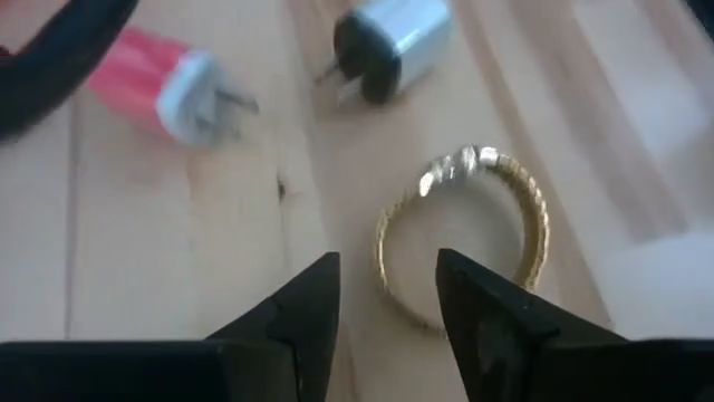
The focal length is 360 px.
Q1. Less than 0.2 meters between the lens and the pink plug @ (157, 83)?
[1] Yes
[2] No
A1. 1

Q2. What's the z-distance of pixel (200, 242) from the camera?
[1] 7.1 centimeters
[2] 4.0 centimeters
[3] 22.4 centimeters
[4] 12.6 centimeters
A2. 4

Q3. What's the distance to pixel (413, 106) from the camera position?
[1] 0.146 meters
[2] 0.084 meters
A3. 1

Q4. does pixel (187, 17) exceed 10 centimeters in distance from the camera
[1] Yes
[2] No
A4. 1

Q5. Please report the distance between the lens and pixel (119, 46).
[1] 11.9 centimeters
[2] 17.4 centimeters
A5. 1

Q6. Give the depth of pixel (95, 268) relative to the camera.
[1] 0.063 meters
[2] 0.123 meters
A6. 2

